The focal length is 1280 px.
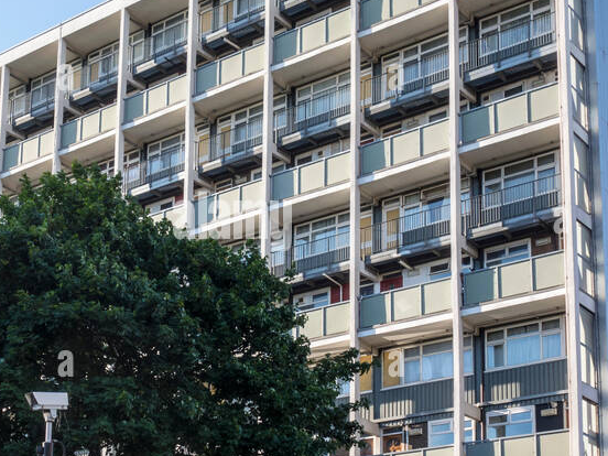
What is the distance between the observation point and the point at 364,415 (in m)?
43.9

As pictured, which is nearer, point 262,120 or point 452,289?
point 452,289

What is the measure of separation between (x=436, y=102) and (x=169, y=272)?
18.8 metres

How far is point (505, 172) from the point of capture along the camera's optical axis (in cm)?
4439

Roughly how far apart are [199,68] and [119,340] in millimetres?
25927

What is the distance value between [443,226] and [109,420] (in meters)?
20.2

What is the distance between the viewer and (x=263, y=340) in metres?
30.6

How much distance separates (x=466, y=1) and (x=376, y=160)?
20.9 feet

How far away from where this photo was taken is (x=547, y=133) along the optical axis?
42.6 m

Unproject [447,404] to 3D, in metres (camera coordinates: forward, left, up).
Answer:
(41.99, -4.69, -5.79)

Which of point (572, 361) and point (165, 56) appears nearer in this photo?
point (572, 361)

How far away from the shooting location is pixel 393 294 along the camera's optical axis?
44.2m

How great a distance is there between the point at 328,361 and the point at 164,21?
2903 centimetres

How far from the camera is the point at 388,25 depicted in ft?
154

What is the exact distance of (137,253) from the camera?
3037cm

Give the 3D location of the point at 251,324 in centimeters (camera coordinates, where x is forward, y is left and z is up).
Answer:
(3057, 125, -231)

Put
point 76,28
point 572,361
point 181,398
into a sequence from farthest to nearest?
point 76,28 → point 572,361 → point 181,398

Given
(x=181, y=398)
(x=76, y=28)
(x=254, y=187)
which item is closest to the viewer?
(x=181, y=398)

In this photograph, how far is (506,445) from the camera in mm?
39793

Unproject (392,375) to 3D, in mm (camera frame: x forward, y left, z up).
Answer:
(44307, -3057, -5087)

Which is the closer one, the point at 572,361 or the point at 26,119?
the point at 572,361

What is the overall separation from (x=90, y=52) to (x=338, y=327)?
22533mm

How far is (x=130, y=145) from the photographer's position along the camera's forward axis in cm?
5657
